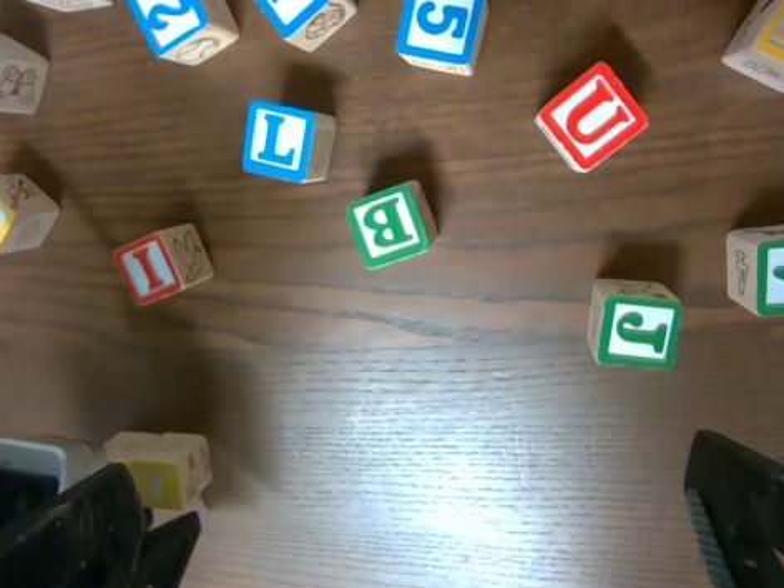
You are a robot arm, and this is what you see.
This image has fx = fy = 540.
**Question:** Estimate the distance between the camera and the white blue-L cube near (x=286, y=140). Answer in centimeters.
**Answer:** Looks like 22.9 cm.

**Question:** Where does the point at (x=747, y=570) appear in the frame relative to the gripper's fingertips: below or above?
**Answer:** In the frame, the point at (x=747, y=570) is below the gripper's fingertips.

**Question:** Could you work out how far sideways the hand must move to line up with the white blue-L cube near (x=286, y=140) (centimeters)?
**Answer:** Just about 4.7 cm left.

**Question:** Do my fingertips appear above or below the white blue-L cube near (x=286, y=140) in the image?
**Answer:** In the image, the fingertips are below the white blue-L cube near (x=286, y=140).

